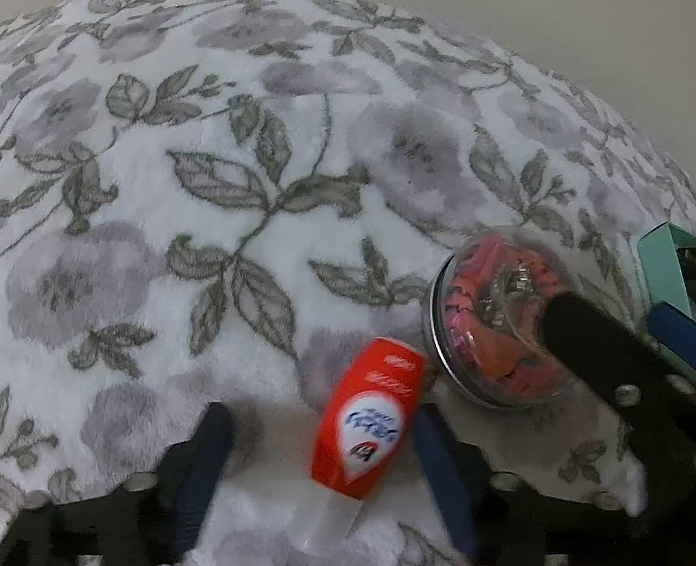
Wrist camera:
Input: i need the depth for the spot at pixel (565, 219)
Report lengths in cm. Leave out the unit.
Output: 18.6
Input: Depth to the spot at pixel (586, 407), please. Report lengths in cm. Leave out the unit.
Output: 14.4
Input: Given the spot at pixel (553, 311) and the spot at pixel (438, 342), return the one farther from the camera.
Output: spot at pixel (438, 342)
